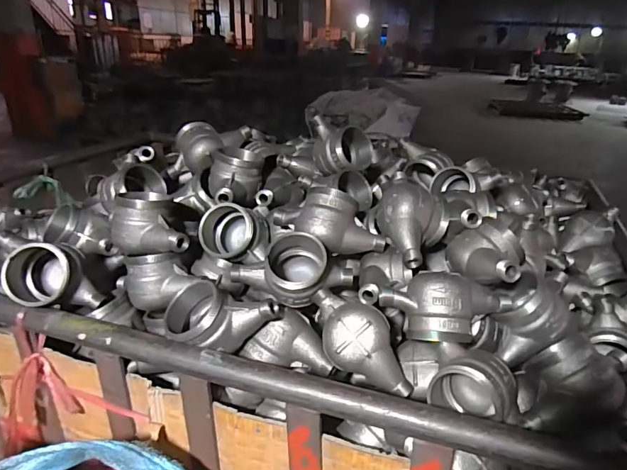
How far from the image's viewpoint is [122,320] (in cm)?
62.5

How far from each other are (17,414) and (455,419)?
584mm

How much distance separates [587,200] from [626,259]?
0.375 m

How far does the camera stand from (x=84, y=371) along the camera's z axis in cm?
61.2

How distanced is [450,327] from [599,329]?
0.277m

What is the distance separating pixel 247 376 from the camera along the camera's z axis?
48.4 centimetres

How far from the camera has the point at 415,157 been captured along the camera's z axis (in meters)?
0.838

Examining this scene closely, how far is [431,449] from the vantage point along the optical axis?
0.440 metres

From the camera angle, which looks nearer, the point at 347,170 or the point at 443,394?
the point at 443,394

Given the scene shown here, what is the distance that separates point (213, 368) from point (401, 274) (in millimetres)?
266

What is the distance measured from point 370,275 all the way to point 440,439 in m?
0.239

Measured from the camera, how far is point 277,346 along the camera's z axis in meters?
0.569

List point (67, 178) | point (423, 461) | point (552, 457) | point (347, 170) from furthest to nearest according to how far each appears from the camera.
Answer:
point (67, 178)
point (347, 170)
point (423, 461)
point (552, 457)

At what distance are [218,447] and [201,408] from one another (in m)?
0.064

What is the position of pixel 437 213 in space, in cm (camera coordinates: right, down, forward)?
(17.1, -2.9, 60.0)

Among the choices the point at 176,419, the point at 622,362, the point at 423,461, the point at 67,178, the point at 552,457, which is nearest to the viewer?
the point at 552,457

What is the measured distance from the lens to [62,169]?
4.463 ft

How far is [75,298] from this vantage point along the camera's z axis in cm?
60.3

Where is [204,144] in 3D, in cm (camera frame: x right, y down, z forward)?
(-18.3, -15.5, 76.9)

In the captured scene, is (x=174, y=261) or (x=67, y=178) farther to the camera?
(x=67, y=178)

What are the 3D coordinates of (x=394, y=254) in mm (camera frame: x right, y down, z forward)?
(112, 26, 610)

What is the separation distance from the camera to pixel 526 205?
30.84 inches

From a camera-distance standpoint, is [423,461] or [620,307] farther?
[620,307]
